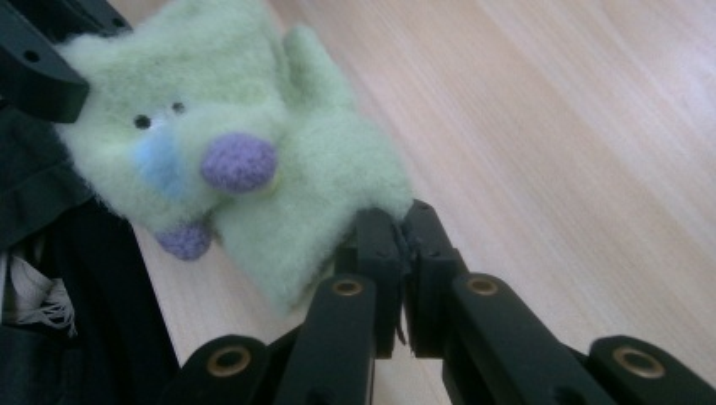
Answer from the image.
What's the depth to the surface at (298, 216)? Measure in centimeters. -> 9.0
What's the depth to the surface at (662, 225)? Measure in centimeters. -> 14.3
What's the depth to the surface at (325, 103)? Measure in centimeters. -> 10.3
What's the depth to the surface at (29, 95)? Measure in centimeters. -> 9.4
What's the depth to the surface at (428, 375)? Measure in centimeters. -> 12.7
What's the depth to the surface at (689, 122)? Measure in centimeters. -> 16.0
